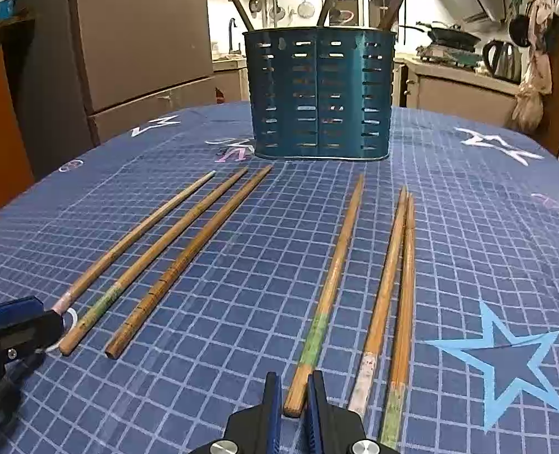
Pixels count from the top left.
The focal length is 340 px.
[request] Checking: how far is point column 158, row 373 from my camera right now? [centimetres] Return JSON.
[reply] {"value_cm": 13.3}
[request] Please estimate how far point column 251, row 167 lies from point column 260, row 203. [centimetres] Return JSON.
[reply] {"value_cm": 8.5}
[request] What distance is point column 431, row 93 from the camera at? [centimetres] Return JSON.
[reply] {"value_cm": 130.7}
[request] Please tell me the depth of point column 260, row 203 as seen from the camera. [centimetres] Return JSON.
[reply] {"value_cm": 26.7}
